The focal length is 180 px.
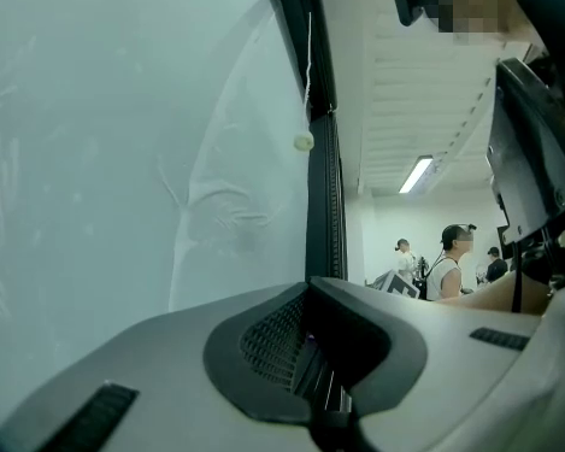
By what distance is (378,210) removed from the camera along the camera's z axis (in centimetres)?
359.0

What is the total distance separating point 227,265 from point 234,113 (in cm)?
15.4

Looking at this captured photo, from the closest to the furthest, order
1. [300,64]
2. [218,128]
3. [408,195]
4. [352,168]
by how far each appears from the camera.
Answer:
[218,128]
[300,64]
[352,168]
[408,195]

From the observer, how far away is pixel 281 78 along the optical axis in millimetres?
297

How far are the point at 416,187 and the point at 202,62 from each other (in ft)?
14.35

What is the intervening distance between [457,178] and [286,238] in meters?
4.52

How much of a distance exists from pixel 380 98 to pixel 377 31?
0.77m

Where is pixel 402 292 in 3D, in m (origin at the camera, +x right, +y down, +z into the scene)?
(0.182, 0.110, 0.244)

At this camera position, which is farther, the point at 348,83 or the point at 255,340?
the point at 348,83

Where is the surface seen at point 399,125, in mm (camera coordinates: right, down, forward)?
(1551, -1308, 1877)

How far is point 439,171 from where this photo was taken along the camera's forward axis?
8.530ft

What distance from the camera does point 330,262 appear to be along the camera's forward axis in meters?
0.46

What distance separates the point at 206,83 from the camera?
0.12m

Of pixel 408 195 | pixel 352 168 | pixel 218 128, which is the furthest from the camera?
pixel 408 195

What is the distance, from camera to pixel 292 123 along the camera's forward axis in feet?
1.24

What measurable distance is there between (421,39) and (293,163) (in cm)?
195.5

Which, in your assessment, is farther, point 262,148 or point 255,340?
point 262,148

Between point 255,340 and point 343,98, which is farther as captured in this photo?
point 343,98

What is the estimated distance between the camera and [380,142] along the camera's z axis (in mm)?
2246

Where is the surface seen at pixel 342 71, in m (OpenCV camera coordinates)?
(0.518, -1.393, 1.224)

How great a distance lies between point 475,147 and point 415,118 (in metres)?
1.54

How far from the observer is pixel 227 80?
0.488ft

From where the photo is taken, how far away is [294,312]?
9.8 cm
